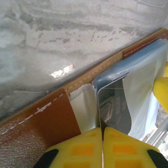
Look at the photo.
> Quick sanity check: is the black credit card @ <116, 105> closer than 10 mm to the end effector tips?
no
